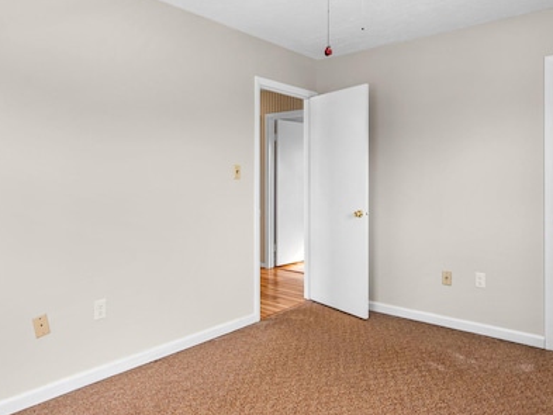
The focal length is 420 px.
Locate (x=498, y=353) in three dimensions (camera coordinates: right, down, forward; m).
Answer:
(1.57, 1.02, 2.97)

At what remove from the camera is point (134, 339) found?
9.40 ft

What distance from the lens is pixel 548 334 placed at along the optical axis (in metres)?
3.02

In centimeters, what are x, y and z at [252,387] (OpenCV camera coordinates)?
(-14, 105, 257)

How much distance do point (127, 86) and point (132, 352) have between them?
1.74m

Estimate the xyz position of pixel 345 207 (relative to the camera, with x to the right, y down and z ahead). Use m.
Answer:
(0.64, -0.01, 3.85)

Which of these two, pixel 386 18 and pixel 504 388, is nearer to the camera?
pixel 504 388

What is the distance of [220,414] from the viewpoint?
229 cm

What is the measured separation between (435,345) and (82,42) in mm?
3143

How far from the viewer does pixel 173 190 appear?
3.04 meters

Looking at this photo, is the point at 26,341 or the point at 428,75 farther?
the point at 428,75

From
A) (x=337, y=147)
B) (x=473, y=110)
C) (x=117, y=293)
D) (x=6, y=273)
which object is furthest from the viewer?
(x=337, y=147)

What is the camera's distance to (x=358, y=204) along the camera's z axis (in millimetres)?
3715

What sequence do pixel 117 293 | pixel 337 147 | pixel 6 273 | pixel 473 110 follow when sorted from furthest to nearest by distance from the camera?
pixel 337 147 → pixel 473 110 → pixel 117 293 → pixel 6 273

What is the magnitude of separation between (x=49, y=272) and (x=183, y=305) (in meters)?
0.97

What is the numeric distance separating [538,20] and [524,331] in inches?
90.9

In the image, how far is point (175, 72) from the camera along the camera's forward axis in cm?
299

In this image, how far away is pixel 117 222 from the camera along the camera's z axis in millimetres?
2733

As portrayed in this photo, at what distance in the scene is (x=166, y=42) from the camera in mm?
2926

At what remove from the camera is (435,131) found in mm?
3491

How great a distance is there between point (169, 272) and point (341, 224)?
1.64m

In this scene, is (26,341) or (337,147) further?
(337,147)
